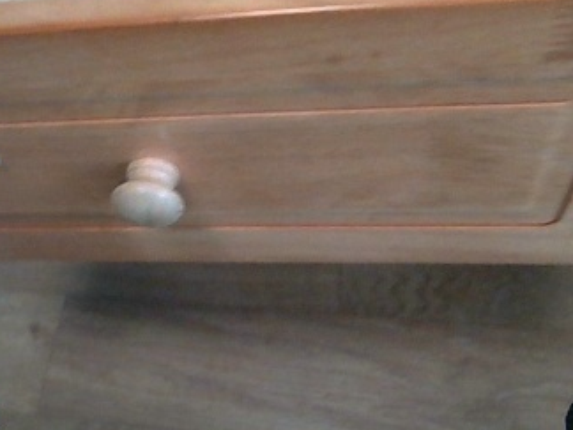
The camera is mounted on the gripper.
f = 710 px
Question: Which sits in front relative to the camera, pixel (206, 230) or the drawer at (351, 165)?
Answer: The drawer at (351, 165)

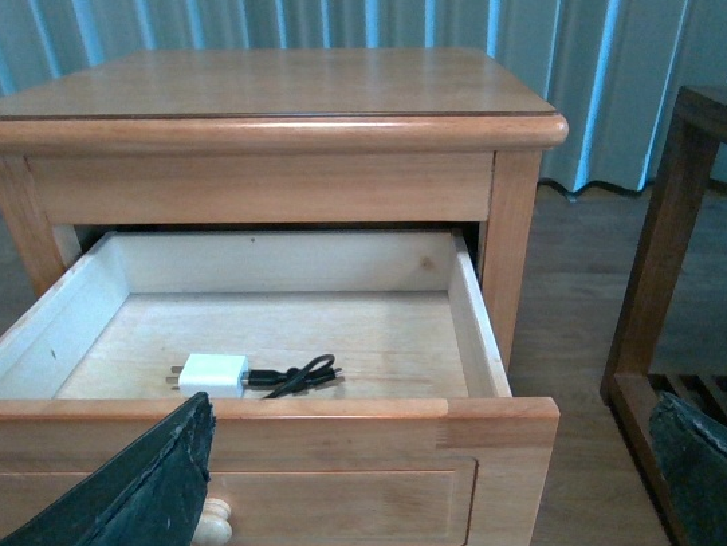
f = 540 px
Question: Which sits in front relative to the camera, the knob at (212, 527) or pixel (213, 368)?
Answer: The knob at (212, 527)

